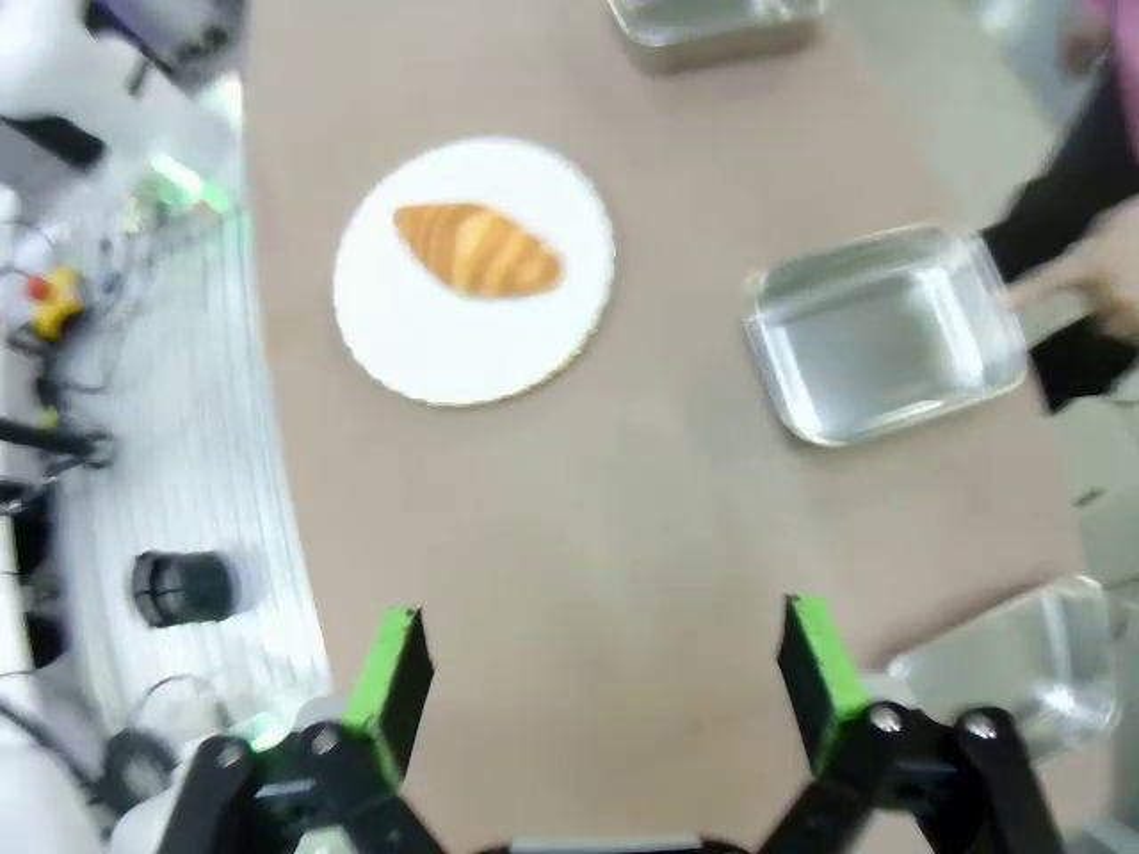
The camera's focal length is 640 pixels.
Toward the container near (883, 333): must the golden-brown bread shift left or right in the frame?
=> right
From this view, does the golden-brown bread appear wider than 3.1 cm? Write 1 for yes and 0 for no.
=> 1
